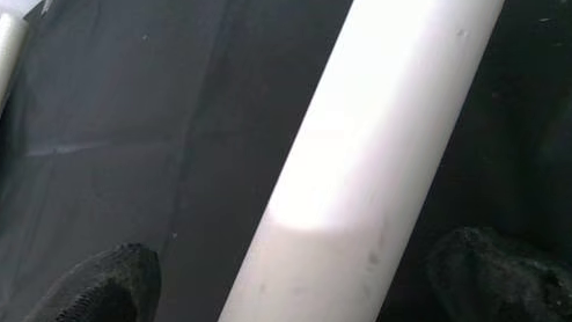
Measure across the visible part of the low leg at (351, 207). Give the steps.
Actual size ≈ 2.9 cm
Endpoints: (279, 177), (410, 232)
Apparent size = √((410 - 279)² + (232 - 177)²) = 142 px
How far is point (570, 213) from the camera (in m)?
0.093
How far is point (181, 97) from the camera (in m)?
0.215
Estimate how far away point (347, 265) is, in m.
0.085
